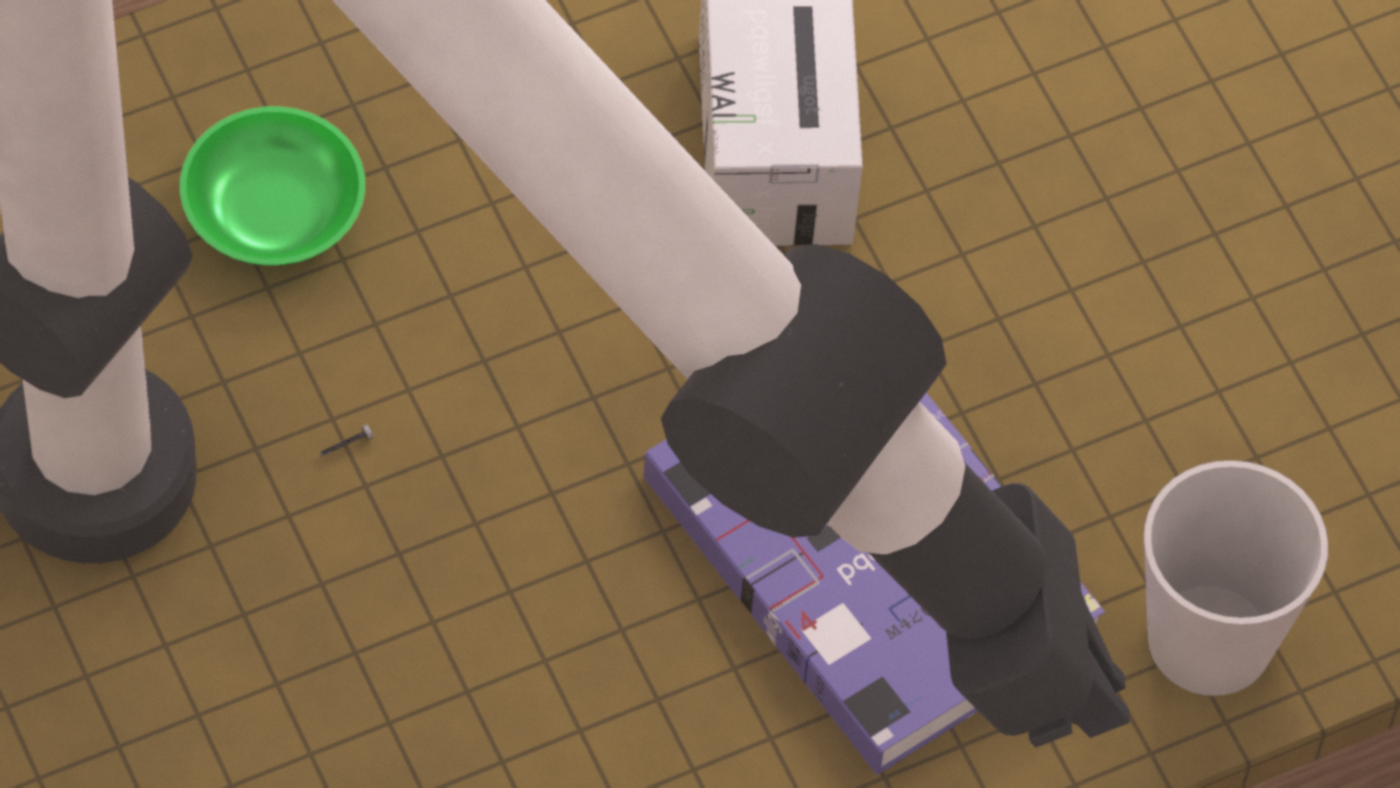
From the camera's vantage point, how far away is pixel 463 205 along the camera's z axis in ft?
8.972

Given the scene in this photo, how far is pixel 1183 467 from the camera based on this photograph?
2.680m

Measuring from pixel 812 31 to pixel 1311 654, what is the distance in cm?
38.2

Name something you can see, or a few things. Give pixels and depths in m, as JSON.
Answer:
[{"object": "bowl", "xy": [272, 185], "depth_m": 2.731}, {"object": "cup", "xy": [1228, 572], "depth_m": 2.634}]

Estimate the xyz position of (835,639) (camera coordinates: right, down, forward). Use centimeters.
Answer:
(6.2, 11.3, 260.1)

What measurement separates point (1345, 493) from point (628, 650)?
351 mm

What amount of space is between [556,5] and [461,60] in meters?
0.784

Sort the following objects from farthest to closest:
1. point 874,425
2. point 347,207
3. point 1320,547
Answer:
point 347,207 > point 1320,547 > point 874,425

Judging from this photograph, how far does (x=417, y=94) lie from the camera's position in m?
2.764

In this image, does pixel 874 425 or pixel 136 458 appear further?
pixel 136 458

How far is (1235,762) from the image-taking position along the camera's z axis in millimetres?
2605

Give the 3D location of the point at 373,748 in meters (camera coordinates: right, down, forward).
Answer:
(-0.150, 0.163, 2.591)

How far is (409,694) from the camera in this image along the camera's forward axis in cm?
260.5

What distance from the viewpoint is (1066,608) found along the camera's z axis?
2.144 metres

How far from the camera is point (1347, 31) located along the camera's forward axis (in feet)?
9.200

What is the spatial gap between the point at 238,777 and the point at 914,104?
488 mm

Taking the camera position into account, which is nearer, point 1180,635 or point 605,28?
point 1180,635

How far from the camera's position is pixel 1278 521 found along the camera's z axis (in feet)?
8.487
